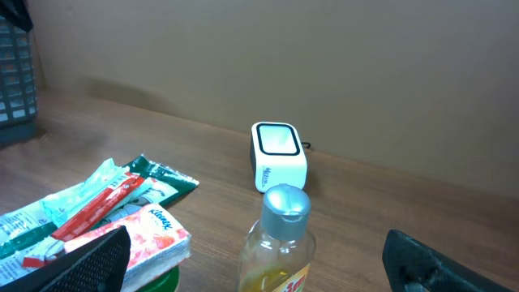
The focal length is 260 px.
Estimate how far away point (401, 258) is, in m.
0.083
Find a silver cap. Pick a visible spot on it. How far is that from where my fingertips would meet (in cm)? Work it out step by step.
Where the fingertips would meet: pixel (256, 242), depth ≈ 9.5 cm
Silver cap: pixel (285, 210), depth ≈ 16.4 cm
Ahead = object depth - fingertip depth = 16.4 - 9.5 = 6.9 cm
Right of the fingertips ≈ 1.8 cm
Down from the fingertips ≈ 0.6 cm
Distance = √(ahead² + right² + down²) = √(6.9² + 1.8² + 0.6²) = 7.2 cm
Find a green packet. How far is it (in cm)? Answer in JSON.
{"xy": [29, 234], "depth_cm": 30.3}
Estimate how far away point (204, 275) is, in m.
0.297
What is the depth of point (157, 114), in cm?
74.7
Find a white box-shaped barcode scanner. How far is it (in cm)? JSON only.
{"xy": [278, 158], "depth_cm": 44.6}
